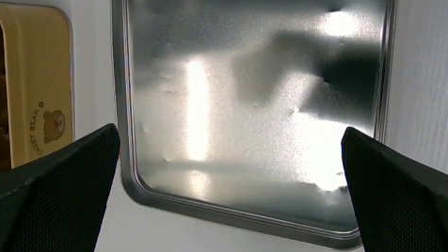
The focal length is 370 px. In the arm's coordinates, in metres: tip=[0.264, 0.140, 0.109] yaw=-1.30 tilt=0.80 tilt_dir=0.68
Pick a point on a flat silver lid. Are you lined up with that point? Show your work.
Flat silver lid: at (253, 82)
Going straight down, the gripper lands at: (287, 97)
Offset right in the picture ≈ -0.023 m
Offset up in the picture ≈ 0.008 m
Picture right, in the arm's axes = (cos(yaw), sin(yaw)) = (cos(-1.30), sin(-1.30)) = (0.267, -0.964)
Picture up, in the arm's axes = (-sin(yaw), cos(yaw)) = (0.964, 0.267)
Move = offset right * picture right + offset up * picture up = -0.023 * (0.267, -0.964) + 0.008 * (0.964, 0.267) = (0.002, 0.024) m
Target = tip + move = (0.264, 0.140) + (0.002, 0.024) = (0.266, 0.164) m
Length of the move = sqrt(0.002^2 + 0.024^2) = 0.024 m
Lined up (within 0.02 m)? 0.024 >= 0.02, so no
